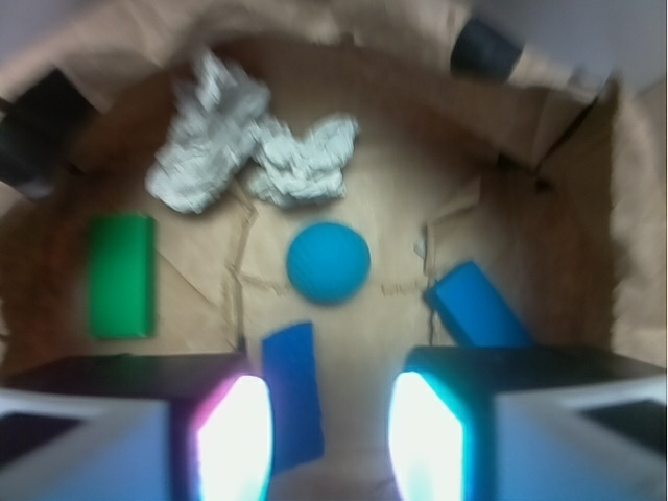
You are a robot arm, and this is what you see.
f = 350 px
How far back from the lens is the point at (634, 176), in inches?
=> 3.4
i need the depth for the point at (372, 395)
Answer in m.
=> 0.183
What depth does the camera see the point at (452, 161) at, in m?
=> 0.194
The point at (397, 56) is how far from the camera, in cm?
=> 13.1
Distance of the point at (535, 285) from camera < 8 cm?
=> No
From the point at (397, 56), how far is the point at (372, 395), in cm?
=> 16.1
